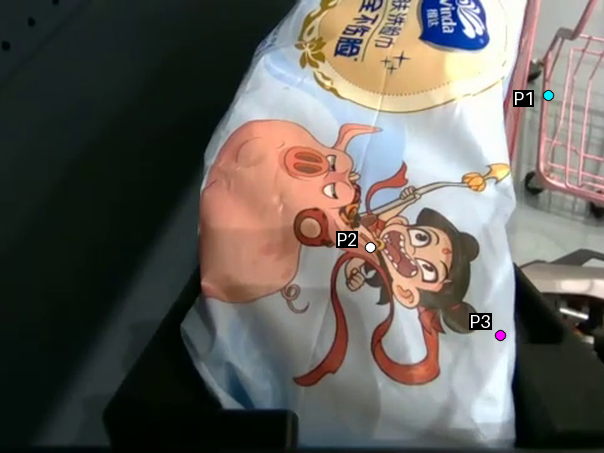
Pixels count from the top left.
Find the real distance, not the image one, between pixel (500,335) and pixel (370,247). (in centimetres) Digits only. 3.0
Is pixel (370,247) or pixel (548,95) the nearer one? pixel (370,247)
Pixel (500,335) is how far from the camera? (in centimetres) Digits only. 7.8
